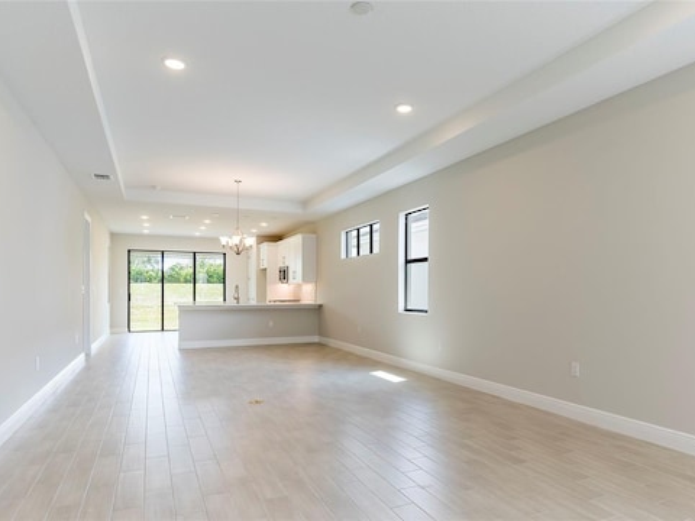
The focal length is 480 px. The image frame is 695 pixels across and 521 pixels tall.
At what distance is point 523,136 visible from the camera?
15.0 feet

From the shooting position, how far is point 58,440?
3.33 metres

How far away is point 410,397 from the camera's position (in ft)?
15.5

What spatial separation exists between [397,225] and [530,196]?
2.46 metres

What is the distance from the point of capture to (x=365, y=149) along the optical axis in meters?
5.65

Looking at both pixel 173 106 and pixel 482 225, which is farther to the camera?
pixel 482 225

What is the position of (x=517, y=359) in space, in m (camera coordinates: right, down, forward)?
(1.60, 0.94, 4.59)

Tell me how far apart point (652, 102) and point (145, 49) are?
11.6 feet

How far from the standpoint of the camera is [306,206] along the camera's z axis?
8.72m

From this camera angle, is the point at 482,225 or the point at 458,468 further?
the point at 482,225

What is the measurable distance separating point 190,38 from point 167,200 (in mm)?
5041

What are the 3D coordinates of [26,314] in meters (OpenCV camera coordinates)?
(-2.60, 0.44, 3.83)

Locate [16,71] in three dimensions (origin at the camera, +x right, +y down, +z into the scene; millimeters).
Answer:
(-2143, -1223, 3055)

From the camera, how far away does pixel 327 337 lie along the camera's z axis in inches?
357

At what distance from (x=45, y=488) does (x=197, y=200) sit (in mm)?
5947

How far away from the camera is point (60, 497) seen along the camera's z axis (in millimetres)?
2419

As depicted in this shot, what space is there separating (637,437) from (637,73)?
2528mm

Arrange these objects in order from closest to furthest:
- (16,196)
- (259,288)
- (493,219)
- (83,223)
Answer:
(16,196)
(493,219)
(83,223)
(259,288)

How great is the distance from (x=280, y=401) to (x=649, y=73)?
392cm

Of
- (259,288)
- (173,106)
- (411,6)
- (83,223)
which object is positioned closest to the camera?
(411,6)

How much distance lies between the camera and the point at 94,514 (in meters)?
2.23

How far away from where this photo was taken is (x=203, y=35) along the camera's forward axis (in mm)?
3088

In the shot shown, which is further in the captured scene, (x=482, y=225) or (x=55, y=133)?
(x=482, y=225)
